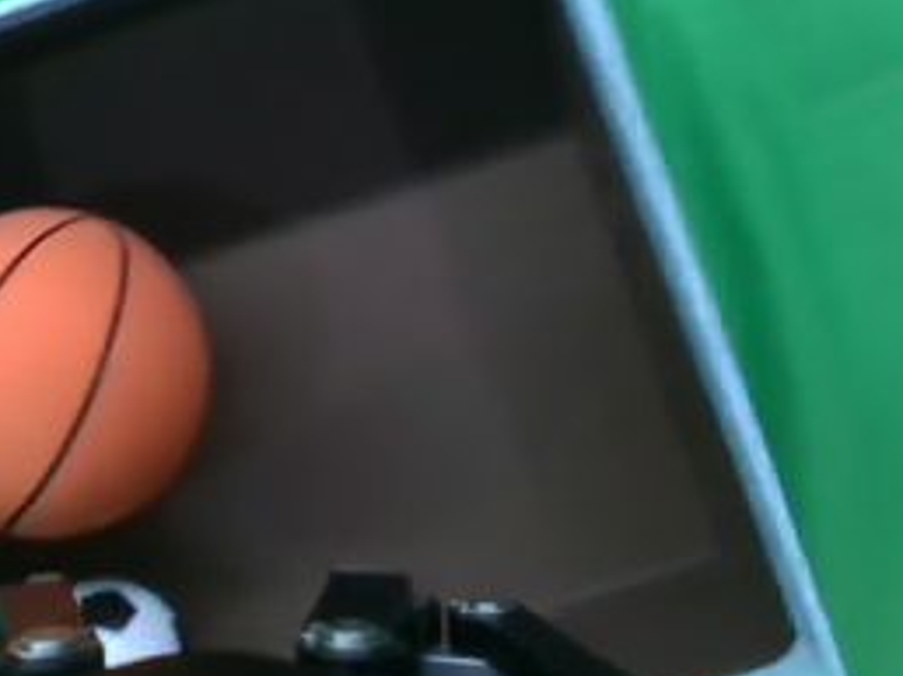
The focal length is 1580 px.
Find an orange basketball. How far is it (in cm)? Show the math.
Pixel: (43, 352)
Endpoints: (11, 216), (74, 535)
Apparent size = sqrt((74 - 11)^2 + (535 - 216)^2) = 325 px
Real size: about 5.7 cm
Distance from the camera = focal length * real size / apparent size = 1580 * 5.7 / 325 = 27.7 cm
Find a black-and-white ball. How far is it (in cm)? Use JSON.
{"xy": [127, 614], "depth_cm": 30.2}
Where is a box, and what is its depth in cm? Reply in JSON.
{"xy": [323, 89], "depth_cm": 32.2}
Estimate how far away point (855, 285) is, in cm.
32.0
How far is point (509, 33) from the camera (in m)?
0.32
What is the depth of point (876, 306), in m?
0.32
